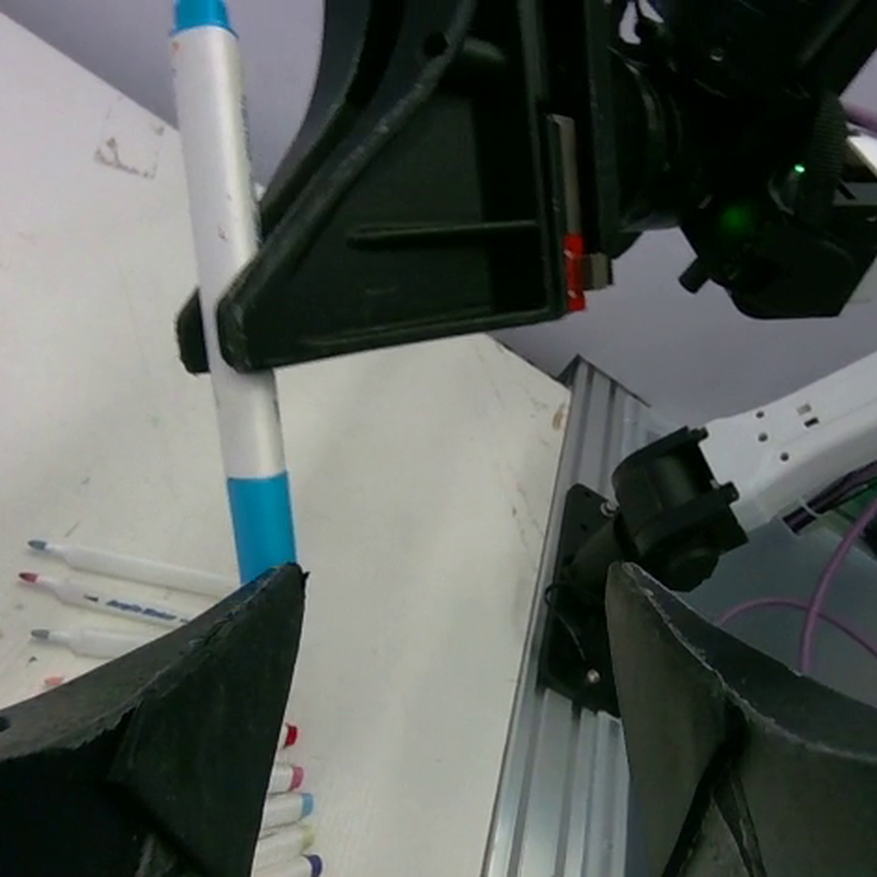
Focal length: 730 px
Operator: How much space is there between your fingertips and the white pen at x=66, y=591 in cm? Use a full sentence.
Robot: The separation between the fingertips and the white pen at x=66, y=591 measures 29.2 centimetres.
